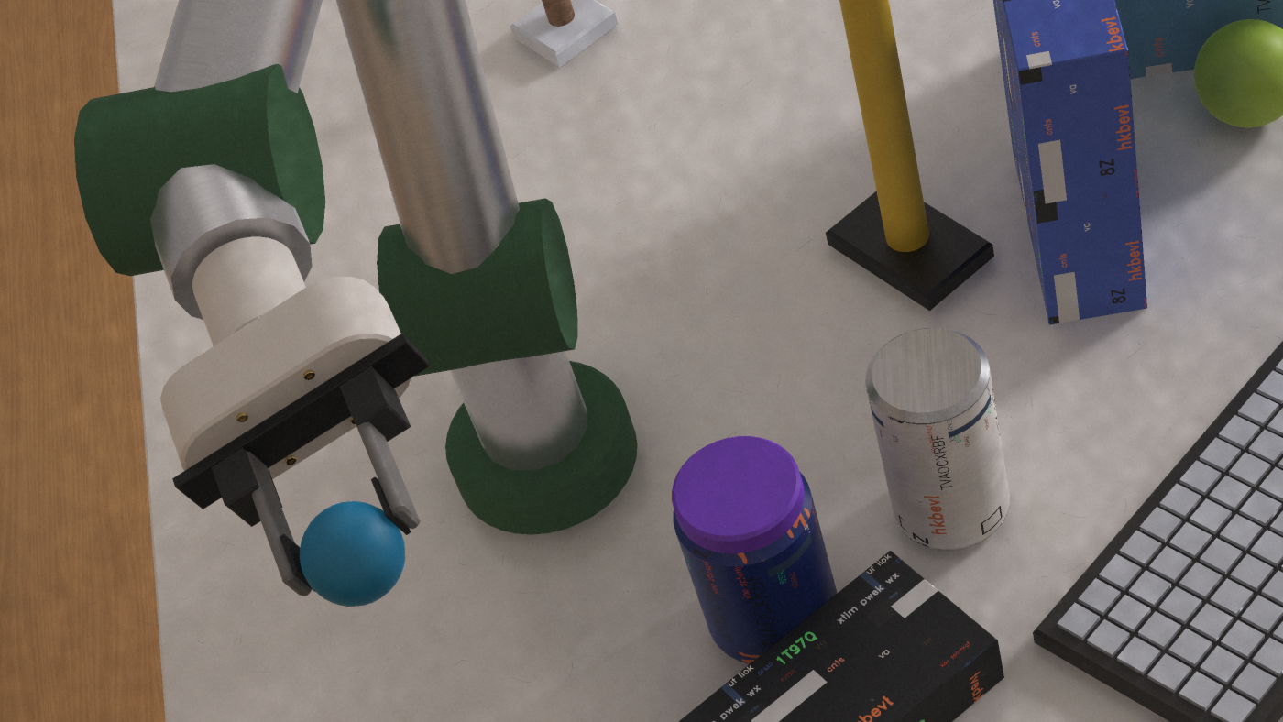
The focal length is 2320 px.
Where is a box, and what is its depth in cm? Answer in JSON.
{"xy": [1075, 152], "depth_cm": 128.4}
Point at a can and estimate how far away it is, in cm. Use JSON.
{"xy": [938, 437], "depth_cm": 122.1}
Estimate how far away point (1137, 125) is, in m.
1.483
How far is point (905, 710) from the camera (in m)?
1.197
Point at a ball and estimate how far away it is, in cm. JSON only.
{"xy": [352, 553], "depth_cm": 92.6}
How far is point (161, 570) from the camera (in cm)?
141.5
